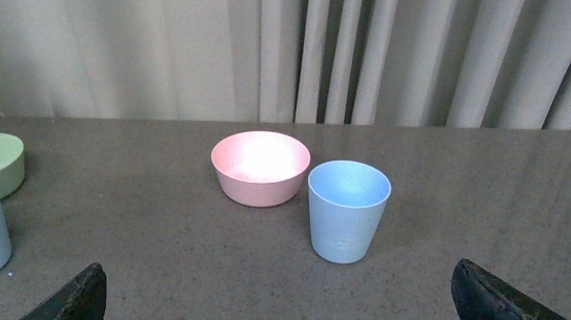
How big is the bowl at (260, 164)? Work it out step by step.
Actual span ≈ 11.1 cm
Edge pixels: (216, 168), (306, 168)
Span in pixels = 306 - 216 = 90 px
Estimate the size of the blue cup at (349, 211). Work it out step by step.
Actual span ≈ 10.2 cm
Edge pixels: (349, 161), (349, 262)
Span in pixels = 262 - 161 = 101 px
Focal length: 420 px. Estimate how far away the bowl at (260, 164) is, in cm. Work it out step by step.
Distance = focal length * actual span / span in pixels = 420 * 11.1 / 90 = 51.8 cm
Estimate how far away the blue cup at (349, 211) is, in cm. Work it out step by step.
Distance = focal length * actual span / span in pixels = 420 * 10.2 / 101 = 42.4 cm
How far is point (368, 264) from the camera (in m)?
0.42
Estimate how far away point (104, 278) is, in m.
0.10
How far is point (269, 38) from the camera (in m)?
0.60
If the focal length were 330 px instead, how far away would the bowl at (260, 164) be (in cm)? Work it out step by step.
Distance = focal length * actual span / span in pixels = 330 * 11.1 / 90 = 40.7 cm
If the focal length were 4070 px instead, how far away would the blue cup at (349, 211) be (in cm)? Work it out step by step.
Distance = focal length * actual span / span in pixels = 4070 * 10.2 / 101 = 411.0 cm
